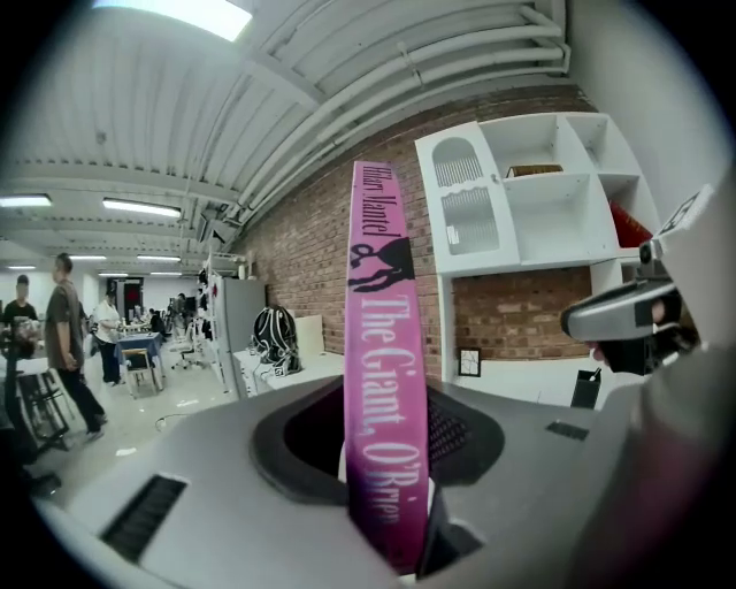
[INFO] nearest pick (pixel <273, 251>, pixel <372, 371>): pixel <372, 371>
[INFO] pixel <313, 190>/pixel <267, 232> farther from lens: pixel <267, 232>
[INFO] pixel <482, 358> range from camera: 80 cm
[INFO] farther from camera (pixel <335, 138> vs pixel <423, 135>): pixel <335, 138>
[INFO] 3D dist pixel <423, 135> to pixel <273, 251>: 196 cm
